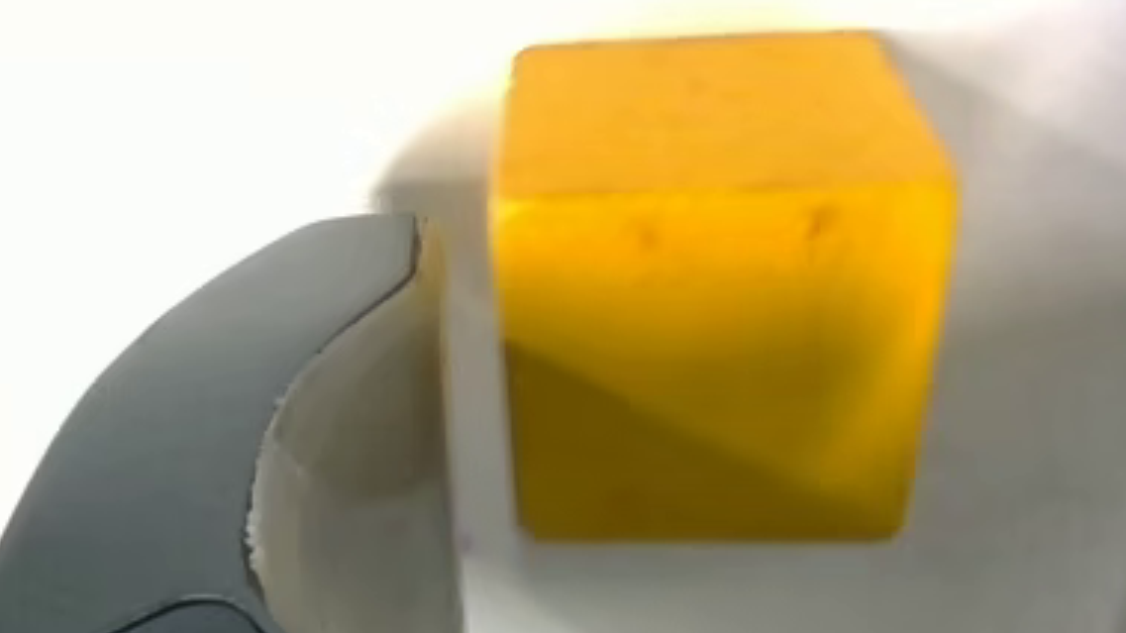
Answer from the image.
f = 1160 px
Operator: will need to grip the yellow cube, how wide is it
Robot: Just about 1.5 inches.
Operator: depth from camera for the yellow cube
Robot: Somewhere near 3.9 inches.
